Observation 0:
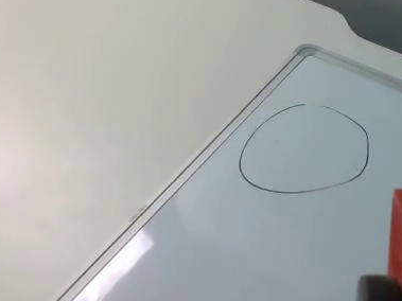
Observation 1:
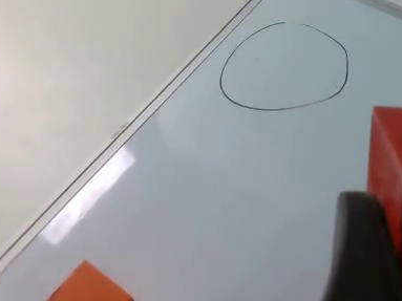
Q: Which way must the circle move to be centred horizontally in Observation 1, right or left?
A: Left
